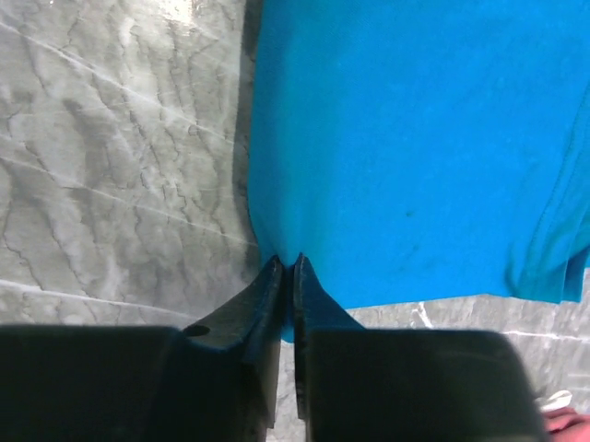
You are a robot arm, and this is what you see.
Depth of the surface at 152,183 from the viewer? Use a full sentence.
From the lens, the surface at 152,183 is about 12.7 centimeters away.
distance from camera to the surface at 232,287? Use a full sentence.
From the lens, the surface at 232,287 is about 15.7 centimeters away.
The surface at 122,31 is how far from the camera? Use a full sentence.
Looking through the camera, the surface at 122,31 is about 10.8 centimeters away.
need distance the surface at 152,183 to the surface at 279,146
Use a full sentence.
Measured in 3D, the distance from the surface at 152,183 to the surface at 279,146 is 4.8 centimeters.
How far away does the surface at 211,19 sit from the point where this was shot? Use a full sentence.
The distance between the lens and the surface at 211,19 is 11.7 centimeters.
Is the surface at 279,146 at less than 30 centimeters from the camera? Answer yes or no.
yes
Distance of the surface at 441,135 from the lens? Use a full sentence.
From the lens, the surface at 441,135 is about 17.1 centimeters away.
Estimate the camera's range to the surface at 395,28. Use a full sentence.
The depth of the surface at 395,28 is 13.9 centimeters.
